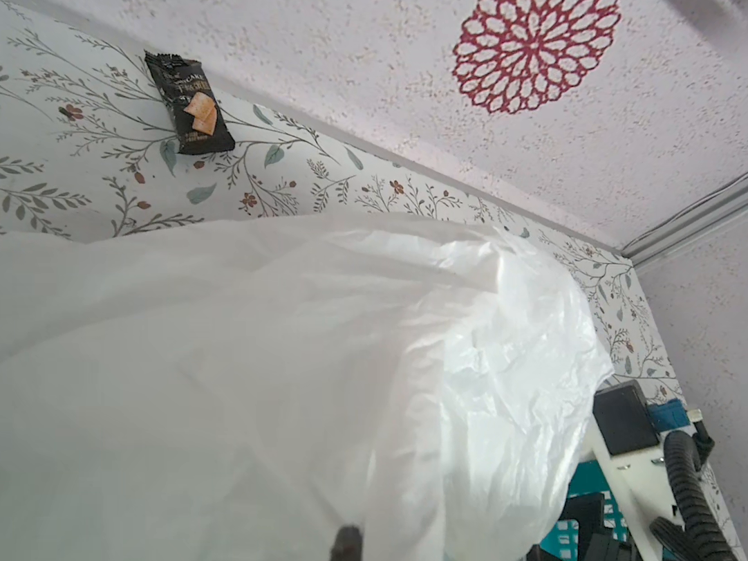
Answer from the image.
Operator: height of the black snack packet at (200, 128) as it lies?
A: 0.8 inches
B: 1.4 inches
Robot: B
